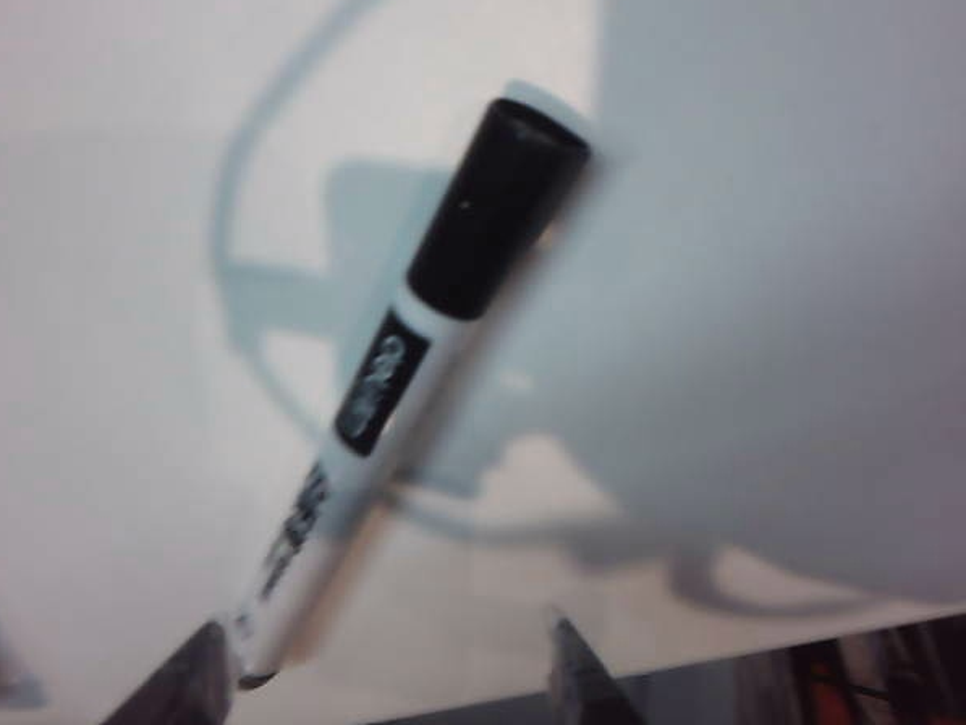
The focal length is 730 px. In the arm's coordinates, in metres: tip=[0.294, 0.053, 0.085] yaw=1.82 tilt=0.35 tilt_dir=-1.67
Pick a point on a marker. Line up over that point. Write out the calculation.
Marker: at (525, 159)
Where the gripper would land: (497, 432)
Error right in the picture ≈ 0.005 m
Error up in the picture ≈ 0.053 m
Picture right, in the arm's axes = (cos(yaw), sin(yaw)) = (cos(1.82), sin(1.82)) = (-0.247, 0.969)
Picture up, in the arm's axes = (-sin(yaw), cos(yaw)) = (-0.969, -0.247)
Move = error right * picture right + error up * picture up = 0.005 * (-0.247, 0.969) + 0.053 * (-0.969, -0.247) = (-0.053, -0.008) m
Target = tip + move = (0.294, 0.053) + (-0.053, -0.008) = (0.241, 0.045) m
Length of the move = sqrt((-0.053)^2 + (-0.008)^2) = 0.054 m
Lined up before the move (within 0.02 m)? 0.054 >= 0.02, so no
